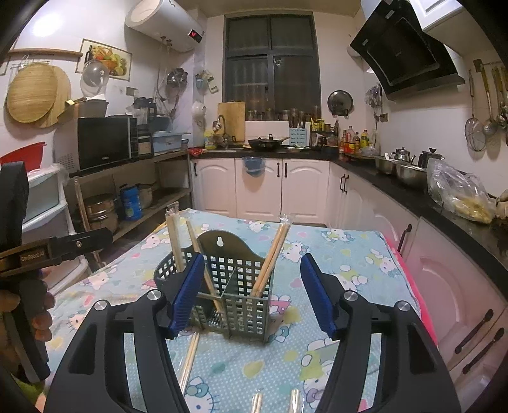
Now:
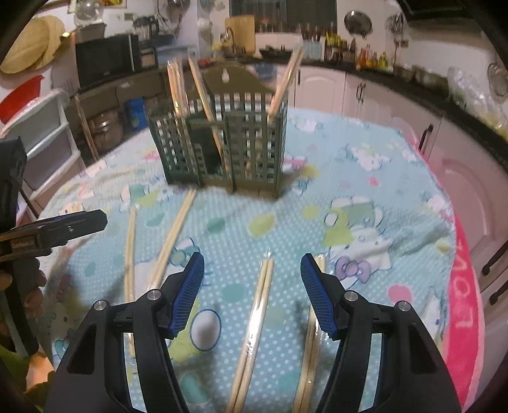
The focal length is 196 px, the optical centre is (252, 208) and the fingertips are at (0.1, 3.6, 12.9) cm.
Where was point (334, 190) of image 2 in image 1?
[311, 334]
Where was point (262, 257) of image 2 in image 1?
[254, 391]
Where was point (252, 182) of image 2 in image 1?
[244, 333]
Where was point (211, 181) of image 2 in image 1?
[211, 328]
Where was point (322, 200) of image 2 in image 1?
[300, 344]
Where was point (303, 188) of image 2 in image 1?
[286, 334]
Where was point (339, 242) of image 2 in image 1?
[311, 376]
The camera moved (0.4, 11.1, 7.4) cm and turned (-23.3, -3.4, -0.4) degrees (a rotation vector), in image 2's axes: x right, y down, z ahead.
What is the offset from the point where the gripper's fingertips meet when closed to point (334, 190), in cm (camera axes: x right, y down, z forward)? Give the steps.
Same point in image 1: (311, 334)
Lens distortion: too large to triangulate
Depth: about 24.9 cm
Right of the camera: about 11.2 cm
Down from the camera: about -2.5 cm
From the fingertips = (right, down, depth) - fingertips = (11.2, -2.5, 24.9) - (0.1, 3.6, 12.9) = (11.1, -6.1, 12.0) cm
Is that point where the fingertips would close? no
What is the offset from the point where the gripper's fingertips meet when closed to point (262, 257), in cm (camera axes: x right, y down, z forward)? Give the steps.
Same point in image 1: (254, 391)
Lens distortion: too large to triangulate
Depth: about 18.5 cm
Right of the camera = (x - centre x) * depth / focal length = (262 - 252) * 18.5 / 196 = 0.9 cm
Down from the camera = (y - centre y) * depth / focal length = (257 - 208) * 18.5 / 196 = 4.6 cm
From the fingertips = (right, down, depth) - fingertips = (0.9, 4.6, 18.5) - (0.1, 3.6, 12.9) = (0.8, 1.0, 5.6) cm
Is that point where the fingertips would close? no
